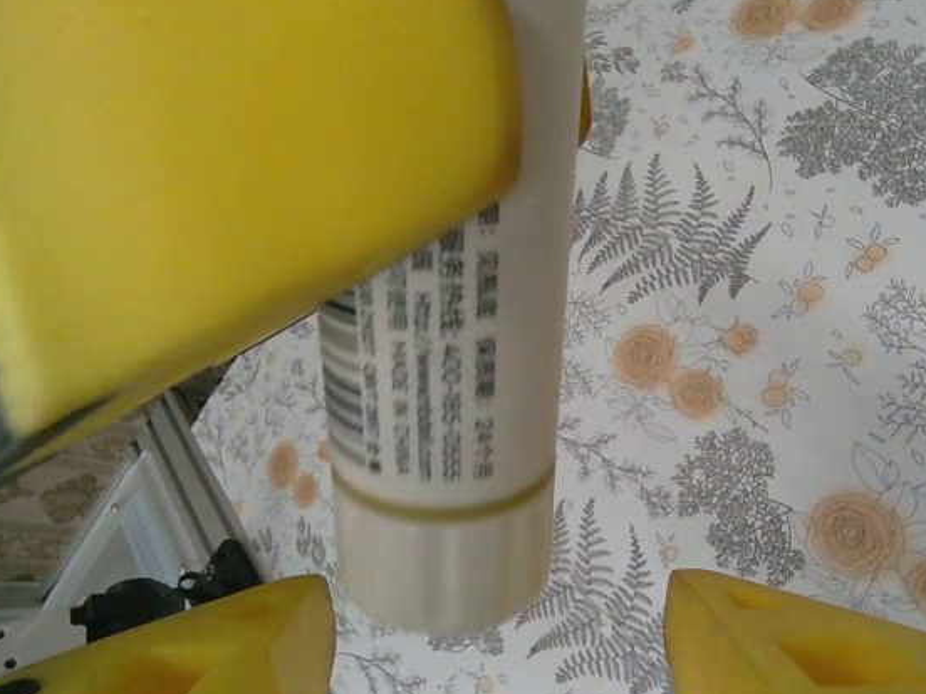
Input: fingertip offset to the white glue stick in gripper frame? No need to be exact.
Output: Left by 5 millimetres, up by 49 millimetres, back by 19 millimetres.
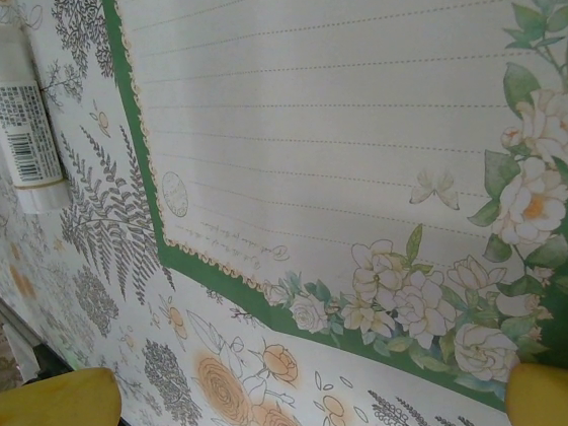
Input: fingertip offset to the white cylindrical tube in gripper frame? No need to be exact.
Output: Left by 156 millimetres, up by 52 millimetres, forward by 147 millimetres.
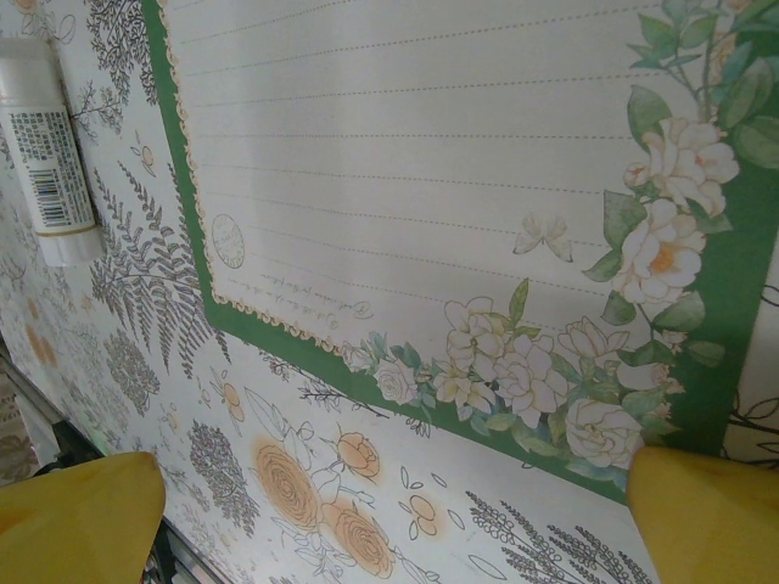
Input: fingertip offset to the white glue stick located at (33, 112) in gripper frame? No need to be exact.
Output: Left by 153 millimetres, up by 56 millimetres, forward by 146 millimetres.
